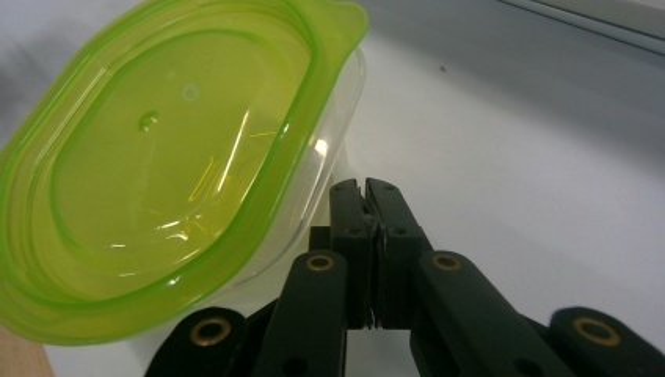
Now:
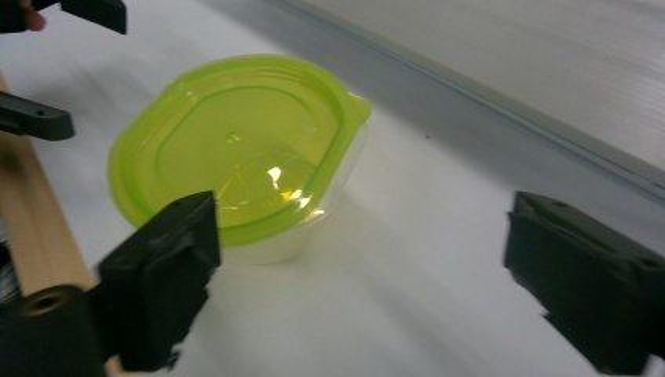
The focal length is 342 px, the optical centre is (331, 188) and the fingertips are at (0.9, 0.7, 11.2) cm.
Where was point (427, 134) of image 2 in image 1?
[442, 66]
